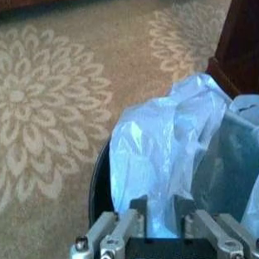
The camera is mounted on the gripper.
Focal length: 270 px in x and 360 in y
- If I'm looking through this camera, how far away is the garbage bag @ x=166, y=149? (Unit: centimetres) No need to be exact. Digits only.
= 25
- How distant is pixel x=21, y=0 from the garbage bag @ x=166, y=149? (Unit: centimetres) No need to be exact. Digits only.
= 59
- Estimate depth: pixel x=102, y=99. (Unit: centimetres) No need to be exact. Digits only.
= 67
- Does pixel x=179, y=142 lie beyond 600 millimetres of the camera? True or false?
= false
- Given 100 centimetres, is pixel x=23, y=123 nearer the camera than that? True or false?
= true
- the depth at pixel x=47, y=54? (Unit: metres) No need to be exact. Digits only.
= 0.73
